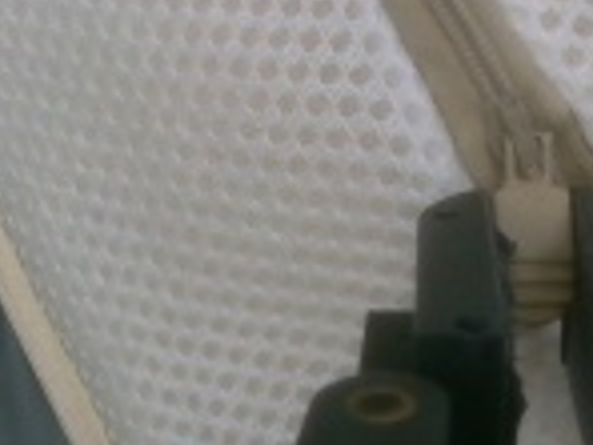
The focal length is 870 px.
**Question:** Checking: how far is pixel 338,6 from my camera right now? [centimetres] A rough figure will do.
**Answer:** Approximately 10 centimetres.

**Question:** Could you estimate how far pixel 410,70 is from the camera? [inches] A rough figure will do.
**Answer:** Approximately 4 inches.

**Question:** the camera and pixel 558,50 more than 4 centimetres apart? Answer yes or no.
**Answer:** Yes.

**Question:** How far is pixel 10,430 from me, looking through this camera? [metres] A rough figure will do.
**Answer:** Approximately 0.22 metres.

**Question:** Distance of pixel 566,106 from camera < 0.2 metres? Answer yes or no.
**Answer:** Yes.

